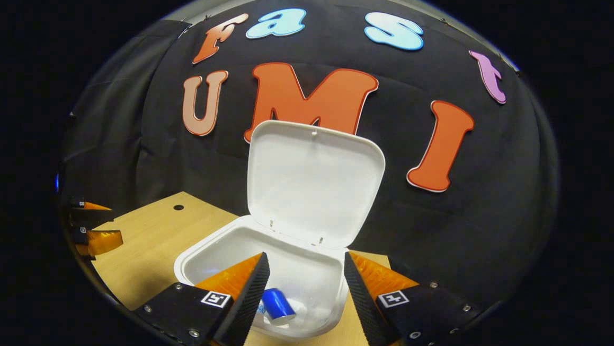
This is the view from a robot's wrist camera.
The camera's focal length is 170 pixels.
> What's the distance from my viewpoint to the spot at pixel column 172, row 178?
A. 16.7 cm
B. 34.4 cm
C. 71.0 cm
C
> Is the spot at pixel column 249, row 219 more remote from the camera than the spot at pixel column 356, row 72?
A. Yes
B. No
B
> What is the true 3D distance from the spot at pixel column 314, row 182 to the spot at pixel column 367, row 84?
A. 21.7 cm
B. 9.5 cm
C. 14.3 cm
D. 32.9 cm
D
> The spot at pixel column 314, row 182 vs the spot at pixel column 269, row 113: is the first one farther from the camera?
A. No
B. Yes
A
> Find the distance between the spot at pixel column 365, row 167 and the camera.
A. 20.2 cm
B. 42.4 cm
A
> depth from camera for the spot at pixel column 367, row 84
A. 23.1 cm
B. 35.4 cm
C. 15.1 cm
B
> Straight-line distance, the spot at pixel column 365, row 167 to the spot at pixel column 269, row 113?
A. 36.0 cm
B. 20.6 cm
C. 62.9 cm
A
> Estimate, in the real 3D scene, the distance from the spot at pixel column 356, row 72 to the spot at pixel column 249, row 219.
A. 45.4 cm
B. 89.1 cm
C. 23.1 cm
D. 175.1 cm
A
